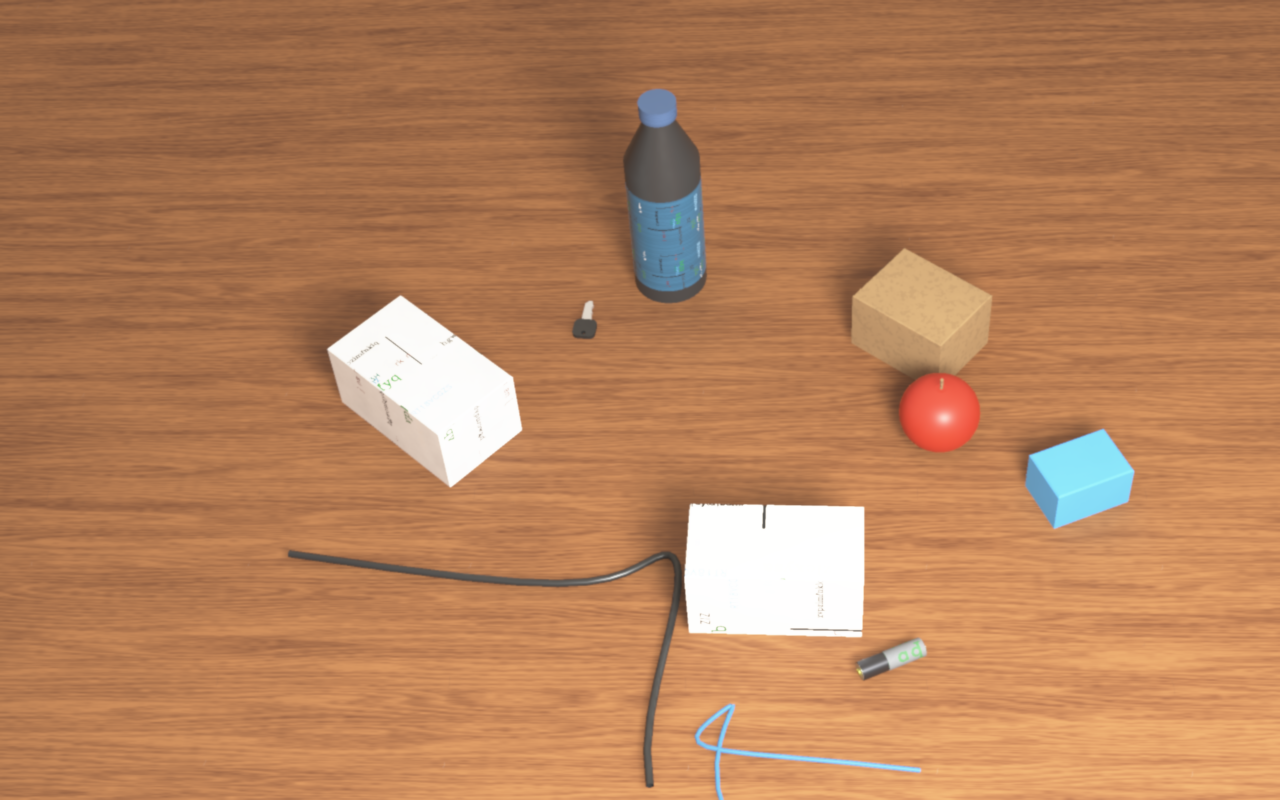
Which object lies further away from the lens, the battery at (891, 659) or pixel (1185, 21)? pixel (1185, 21)
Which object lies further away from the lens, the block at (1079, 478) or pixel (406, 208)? pixel (406, 208)
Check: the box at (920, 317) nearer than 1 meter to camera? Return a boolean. false
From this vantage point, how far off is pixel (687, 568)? roughly 1.4 meters
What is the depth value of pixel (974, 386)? roughly 1.6 meters
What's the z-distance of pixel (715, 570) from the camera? roughly 1.4 meters
